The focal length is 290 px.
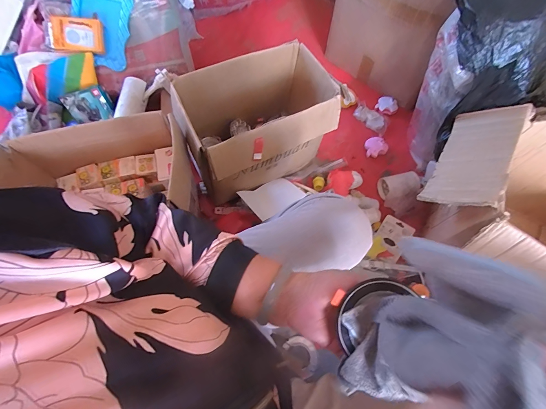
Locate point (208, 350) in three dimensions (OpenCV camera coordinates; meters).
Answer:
(-0.053, 0.120, 0.239)

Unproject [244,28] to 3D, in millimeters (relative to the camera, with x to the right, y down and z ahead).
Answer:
(-122, -754, 1248)

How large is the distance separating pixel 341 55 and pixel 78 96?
914 mm

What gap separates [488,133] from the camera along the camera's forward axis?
0.664m

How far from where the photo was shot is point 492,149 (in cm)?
62.5

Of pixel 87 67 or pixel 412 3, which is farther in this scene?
pixel 87 67

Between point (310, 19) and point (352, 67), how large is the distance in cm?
45.4

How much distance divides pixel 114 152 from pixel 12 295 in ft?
2.084

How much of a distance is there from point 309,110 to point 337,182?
0.289 meters

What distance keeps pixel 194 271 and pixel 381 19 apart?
0.947 metres

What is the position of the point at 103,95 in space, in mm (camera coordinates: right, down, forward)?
(-546, -351, 940)

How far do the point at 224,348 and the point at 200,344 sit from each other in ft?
0.078

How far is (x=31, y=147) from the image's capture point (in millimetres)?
616

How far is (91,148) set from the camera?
674 mm

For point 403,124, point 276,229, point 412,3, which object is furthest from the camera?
point 403,124

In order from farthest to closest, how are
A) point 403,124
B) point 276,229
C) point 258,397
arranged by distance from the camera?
1. point 403,124
2. point 276,229
3. point 258,397

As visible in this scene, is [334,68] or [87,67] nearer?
[87,67]

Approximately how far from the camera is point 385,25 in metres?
0.892

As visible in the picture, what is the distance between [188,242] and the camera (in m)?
0.323

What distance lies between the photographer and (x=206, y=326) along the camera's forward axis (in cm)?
25.5

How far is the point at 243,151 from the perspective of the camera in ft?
2.140

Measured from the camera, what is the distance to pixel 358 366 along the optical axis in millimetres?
281
